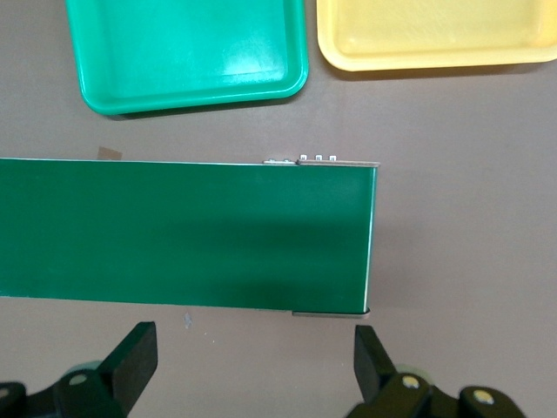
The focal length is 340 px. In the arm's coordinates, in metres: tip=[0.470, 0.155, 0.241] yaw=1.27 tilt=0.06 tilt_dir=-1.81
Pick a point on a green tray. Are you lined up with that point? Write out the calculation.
Green tray: pixel (150, 54)
Going straight down, the gripper lands at: (278, 248)
Error right in the image ≈ -0.149 m
Error up in the image ≈ 0.211 m
Image right, in the arm's axes = (cos(yaw), sin(yaw)) = (cos(1.27), sin(1.27)) = (0.296, 0.955)
Image up, in the arm's axes = (-sin(yaw), cos(yaw)) = (-0.955, 0.296)
Move = error right * image right + error up * image up = -0.149 * (0.296, 0.955) + 0.211 * (-0.955, 0.296) = (-0.246, -0.080) m
Goal = tip + move = (0.470, 0.155) + (-0.246, -0.080) = (0.224, 0.075) m
Distance to move = sqrt((-0.246)^2 + (-0.080)^2) = 0.259 m
Lined up (within 0.02 m)? 0.259 >= 0.02, so no
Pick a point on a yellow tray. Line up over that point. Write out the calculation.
Yellow tray: pixel (366, 35)
Going straight down, the gripper lands at: (278, 248)
Error right in the image ≈ 0.096 m
Error up in the image ≈ 0.225 m
Image right, in the arm's axes = (cos(yaw), sin(yaw)) = (cos(1.27), sin(1.27)) = (0.296, 0.955)
Image up, in the arm's axes = (-sin(yaw), cos(yaw)) = (-0.955, 0.296)
Move = error right * image right + error up * image up = 0.096 * (0.296, 0.955) + 0.225 * (-0.955, 0.296) = (-0.186, 0.158) m
Goal = tip + move = (0.470, 0.155) + (-0.186, 0.158) = (0.284, 0.313) m
Distance to move = sqrt((-0.186)^2 + 0.158^2) = 0.244 m
Already lined up (within 0.02 m)? 0.244 >= 0.02, so no
